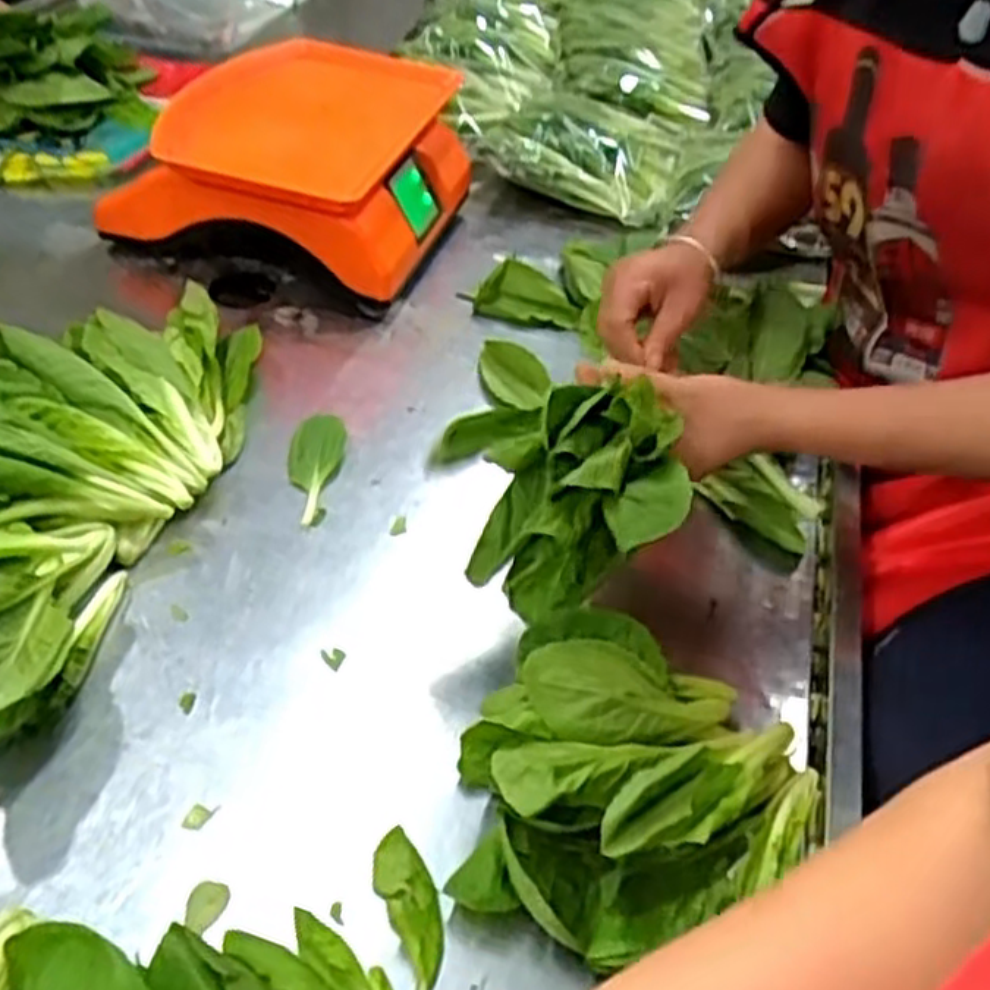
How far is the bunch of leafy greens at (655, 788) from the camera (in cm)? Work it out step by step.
Edge pixels: (484, 701), (778, 878)
True size ≈ 18.5 cm
Size in pixels = √((778 − 484)² + (878 − 701)²) = 343 px
Focal length ≈ 1000 px
Depth = focal length × true size ÷ size in pixels = 1000 × 18.5 ÷ 343 = 53.9 cm
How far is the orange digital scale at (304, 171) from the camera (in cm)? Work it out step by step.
Edge pixels: (156, 120), (466, 197)
True size ≈ 31.5 cm
Size in pixels = √((466 − 156)² + (197 − 120)²) = 319 px
Depth = focal length × true size ÷ size in pixels = 1000 × 31.5 ÷ 319 = 98.7 cm
